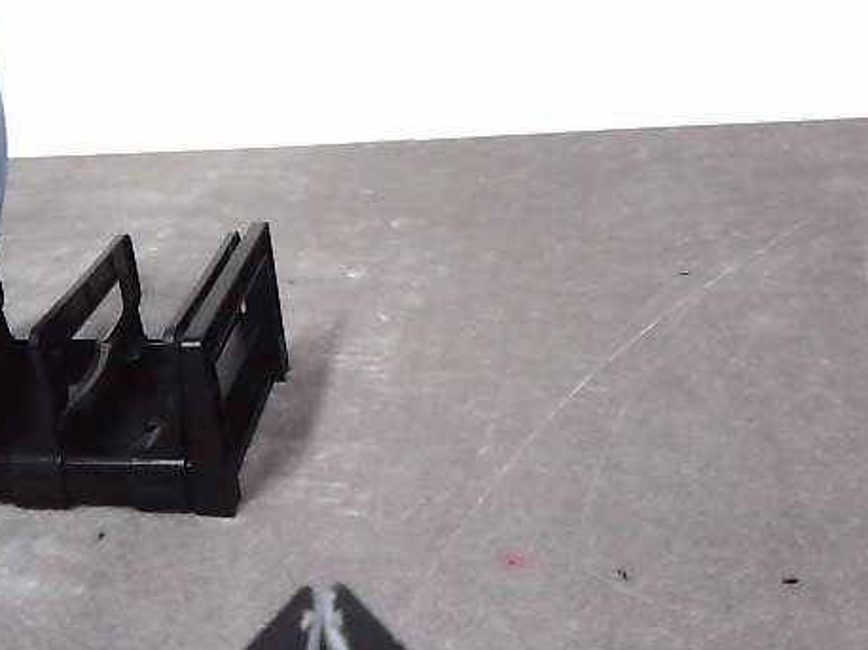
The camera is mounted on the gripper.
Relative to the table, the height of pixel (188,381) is 0.061 m.
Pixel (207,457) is 0.027 m above the table.
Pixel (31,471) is 0.017 m above the table.
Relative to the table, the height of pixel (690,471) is 0.000 m.
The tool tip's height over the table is 0.116 m.
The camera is 0.214 m above the table.
